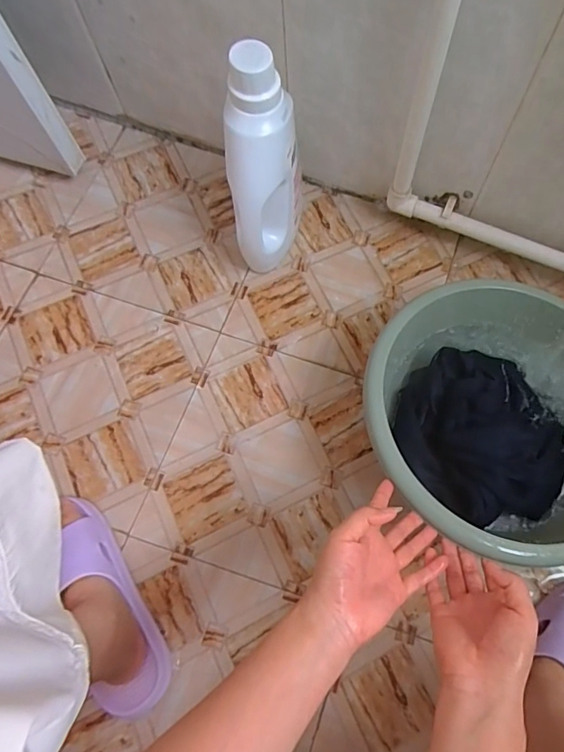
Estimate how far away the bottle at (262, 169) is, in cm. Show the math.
Edge pixels: (250, 39), (272, 271)
Real size ≈ 30.3 cm
Apparent size = √((272 - 250)² + (271 - 39)²) = 233 px
Focal length ≈ 470 px
Depth = focal length × real size / apparent size = 470 × 30.3 / 233 = 61.1 cm
